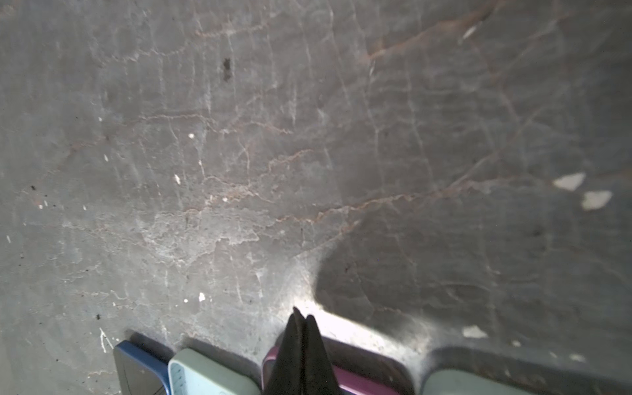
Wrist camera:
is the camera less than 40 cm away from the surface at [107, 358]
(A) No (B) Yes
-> (B) Yes
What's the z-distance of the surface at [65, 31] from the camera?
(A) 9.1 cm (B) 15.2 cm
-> (B) 15.2 cm
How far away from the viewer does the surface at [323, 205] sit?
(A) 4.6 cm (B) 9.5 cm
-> (B) 9.5 cm
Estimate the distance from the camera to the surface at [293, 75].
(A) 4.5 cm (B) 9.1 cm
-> (B) 9.1 cm
